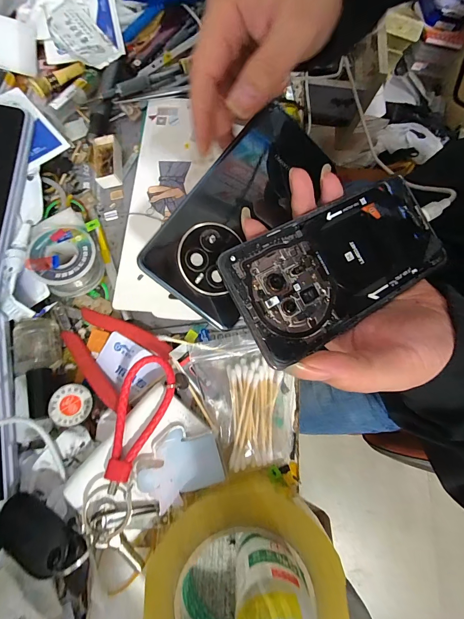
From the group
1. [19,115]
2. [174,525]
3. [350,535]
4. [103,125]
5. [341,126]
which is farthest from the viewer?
[350,535]

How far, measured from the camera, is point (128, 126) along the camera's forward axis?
1.051 feet

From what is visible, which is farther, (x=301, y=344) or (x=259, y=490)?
(x=259, y=490)

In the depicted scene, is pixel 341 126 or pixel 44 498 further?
pixel 341 126

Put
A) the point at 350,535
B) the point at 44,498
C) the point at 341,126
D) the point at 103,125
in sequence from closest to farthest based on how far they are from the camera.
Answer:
the point at 44,498 → the point at 103,125 → the point at 341,126 → the point at 350,535

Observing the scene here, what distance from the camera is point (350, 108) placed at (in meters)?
0.582

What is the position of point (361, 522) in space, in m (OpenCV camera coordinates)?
(0.370, 0.609, 0.919)

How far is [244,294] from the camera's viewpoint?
176mm

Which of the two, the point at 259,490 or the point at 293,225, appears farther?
the point at 259,490

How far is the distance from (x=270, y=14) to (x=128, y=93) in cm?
19.2

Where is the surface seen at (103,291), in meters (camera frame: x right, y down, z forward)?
(-0.117, -0.016, 0.278)

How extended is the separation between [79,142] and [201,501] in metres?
0.349

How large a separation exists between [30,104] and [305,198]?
0.955ft

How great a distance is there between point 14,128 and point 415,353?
367 millimetres

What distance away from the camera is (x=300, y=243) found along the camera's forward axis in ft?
0.629

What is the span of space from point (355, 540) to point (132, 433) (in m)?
0.965

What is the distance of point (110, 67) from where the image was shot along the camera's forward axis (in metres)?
0.318

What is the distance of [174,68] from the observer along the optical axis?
12.76 inches

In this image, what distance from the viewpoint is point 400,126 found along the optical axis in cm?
82.1

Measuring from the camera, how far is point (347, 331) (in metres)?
0.195

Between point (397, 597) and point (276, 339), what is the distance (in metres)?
1.102

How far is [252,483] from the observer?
222 mm

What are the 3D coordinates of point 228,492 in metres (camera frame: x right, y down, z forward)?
(-0.003, 0.123, 0.213)
